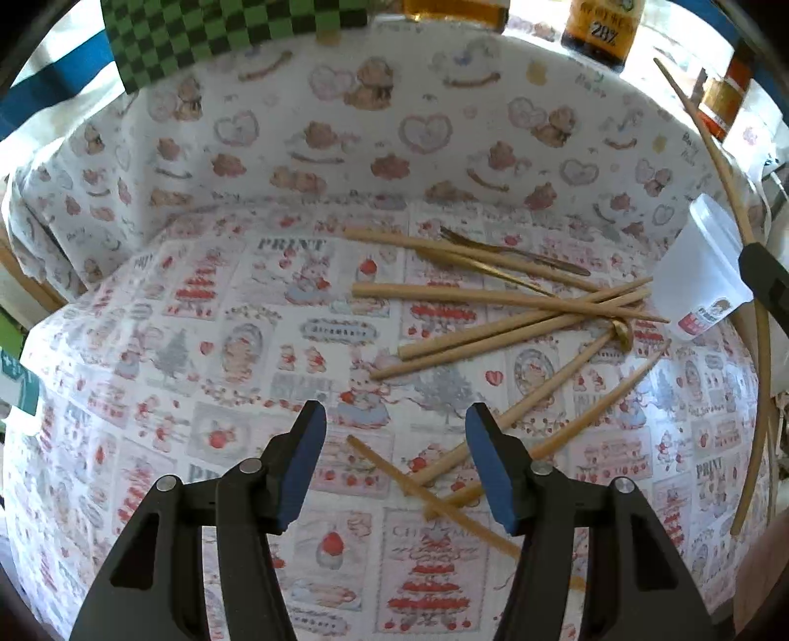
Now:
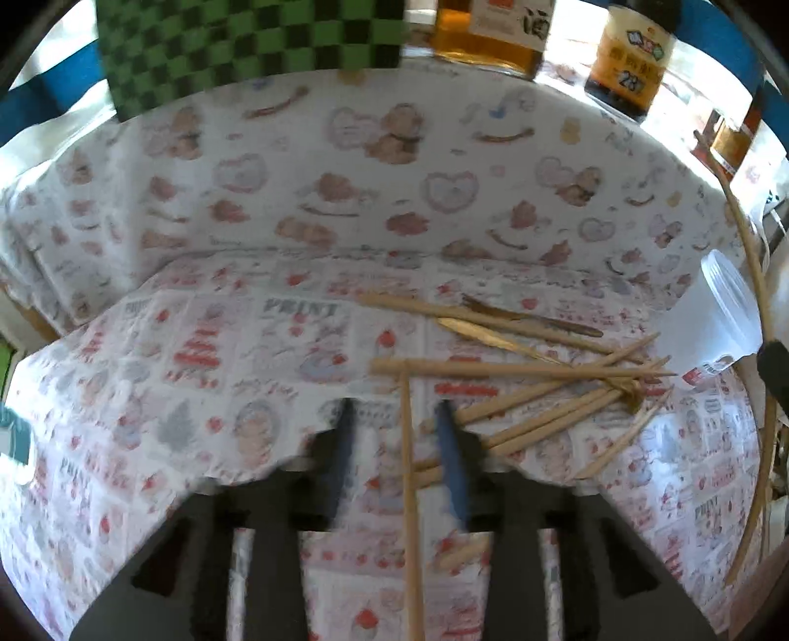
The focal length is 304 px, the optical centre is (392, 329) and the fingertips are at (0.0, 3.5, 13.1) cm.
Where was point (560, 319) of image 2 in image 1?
[544, 256]
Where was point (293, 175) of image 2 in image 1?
[283, 126]
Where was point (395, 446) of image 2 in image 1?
[369, 361]
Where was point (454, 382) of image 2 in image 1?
[431, 305]
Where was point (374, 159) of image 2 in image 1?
[353, 107]
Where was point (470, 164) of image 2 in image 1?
[442, 108]
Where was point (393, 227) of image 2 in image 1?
[378, 172]
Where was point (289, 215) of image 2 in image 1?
[281, 165]
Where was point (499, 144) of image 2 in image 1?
[468, 88]
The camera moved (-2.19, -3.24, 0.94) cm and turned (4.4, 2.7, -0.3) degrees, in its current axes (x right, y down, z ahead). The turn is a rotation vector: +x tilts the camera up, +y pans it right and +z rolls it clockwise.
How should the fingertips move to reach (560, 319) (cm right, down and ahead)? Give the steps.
In image 1: (544, 256)
Lens distortion: too large to triangulate
Depth by eye ≈ 21.1 cm
Right of the camera ≈ 13.1 cm
Down from the camera ≈ -0.7 cm
Offset = (right, down, depth) - fingertips = (13.1, -0.7, 21.1) - (0.0, 3.5, 13.1) = (13.1, -4.2, 8.0) cm
Between the fingers? no
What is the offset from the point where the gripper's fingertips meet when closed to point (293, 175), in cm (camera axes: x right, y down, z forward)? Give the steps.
In image 1: (283, 126)
Lens distortion: too large to triangulate
Depth by eye ≈ 16.2 cm
Right of the camera ≈ -6.1 cm
Down from the camera ≈ -9.5 cm
Offset = (right, down, depth) - fingertips = (-6.1, -9.5, 16.2) - (0.0, 3.5, 13.1) = (-6.1, -13.0, 3.1) cm
Between the fingers? no
